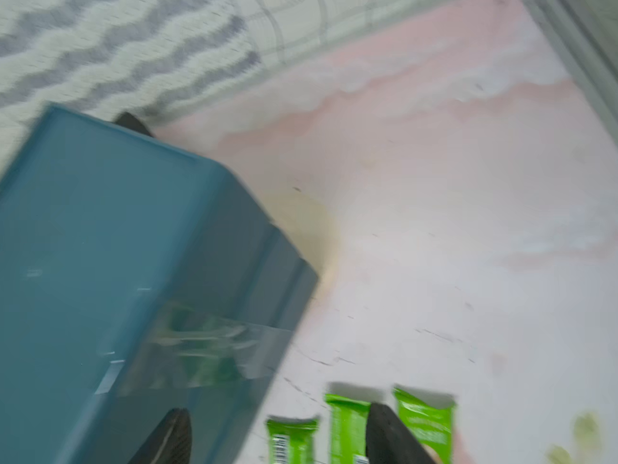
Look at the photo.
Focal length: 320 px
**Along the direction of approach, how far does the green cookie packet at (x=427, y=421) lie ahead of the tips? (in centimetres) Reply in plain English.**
The axial distance from the jaws to the green cookie packet at (x=427, y=421) is 11.9 centimeters.

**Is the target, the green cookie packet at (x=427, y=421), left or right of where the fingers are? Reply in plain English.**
To center on the green cookie packet at (x=427, y=421), the arm must translate right.

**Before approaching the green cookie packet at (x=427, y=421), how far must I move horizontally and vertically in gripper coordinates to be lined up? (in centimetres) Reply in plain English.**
Aligning the claw with the green cookie packet at (x=427, y=421) in the gripper frame takes 12.8 centimeters right and 16.0 centimeters down.

